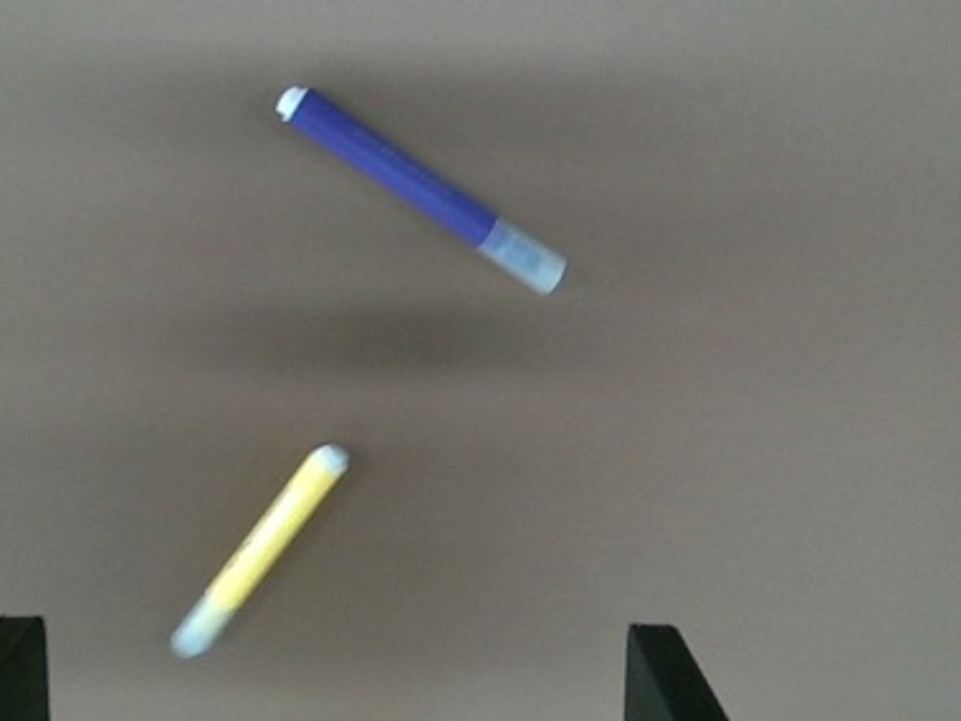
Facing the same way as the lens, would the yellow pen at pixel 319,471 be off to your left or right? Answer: left
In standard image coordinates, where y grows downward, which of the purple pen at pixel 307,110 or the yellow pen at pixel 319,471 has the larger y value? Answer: the yellow pen
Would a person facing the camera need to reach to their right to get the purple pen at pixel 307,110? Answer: yes
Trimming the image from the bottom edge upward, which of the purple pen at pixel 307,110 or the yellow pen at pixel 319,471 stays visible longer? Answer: the purple pen
